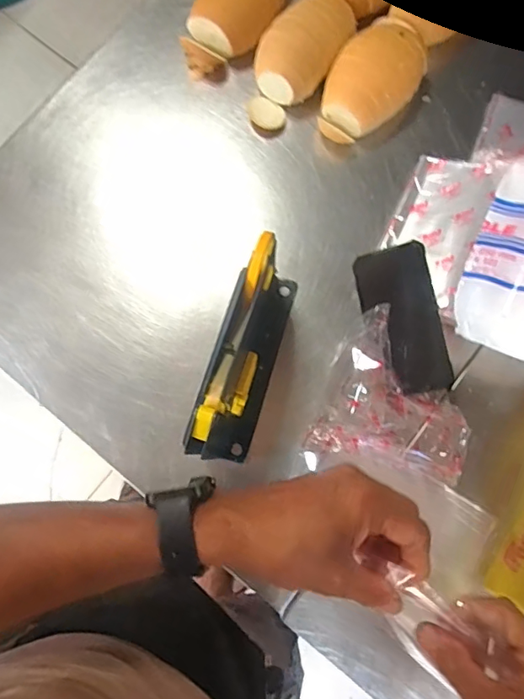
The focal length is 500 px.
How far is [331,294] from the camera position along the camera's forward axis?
583 millimetres

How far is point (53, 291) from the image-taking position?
58.6cm

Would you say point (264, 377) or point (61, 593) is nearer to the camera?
point (61, 593)

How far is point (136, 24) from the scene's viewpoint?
66.2 cm

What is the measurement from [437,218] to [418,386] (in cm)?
19.5

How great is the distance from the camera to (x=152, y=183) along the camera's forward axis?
619 mm

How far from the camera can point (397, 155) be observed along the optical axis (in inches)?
24.25

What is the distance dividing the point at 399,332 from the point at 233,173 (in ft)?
0.927

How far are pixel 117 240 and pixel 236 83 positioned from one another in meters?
0.261

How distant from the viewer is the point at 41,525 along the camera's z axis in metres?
0.297

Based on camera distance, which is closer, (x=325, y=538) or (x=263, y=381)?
(x=325, y=538)

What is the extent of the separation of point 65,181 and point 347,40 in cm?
38.1

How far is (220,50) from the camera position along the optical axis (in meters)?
0.630

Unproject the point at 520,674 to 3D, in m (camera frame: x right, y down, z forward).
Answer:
(0.156, 0.196, 0.303)

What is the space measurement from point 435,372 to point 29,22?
1.661 metres

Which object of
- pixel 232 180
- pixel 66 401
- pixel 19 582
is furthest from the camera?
pixel 232 180

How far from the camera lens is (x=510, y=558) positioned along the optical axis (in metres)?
0.489

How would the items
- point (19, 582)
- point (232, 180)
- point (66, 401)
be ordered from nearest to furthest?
1. point (19, 582)
2. point (66, 401)
3. point (232, 180)

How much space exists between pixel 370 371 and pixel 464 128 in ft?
1.159

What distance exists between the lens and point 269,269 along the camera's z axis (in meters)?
0.486

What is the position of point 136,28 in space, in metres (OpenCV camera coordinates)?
(-0.165, -0.422, 0.660)

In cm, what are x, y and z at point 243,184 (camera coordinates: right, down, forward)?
(-2.3, -20.2, 61.7)

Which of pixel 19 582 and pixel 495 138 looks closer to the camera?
pixel 19 582
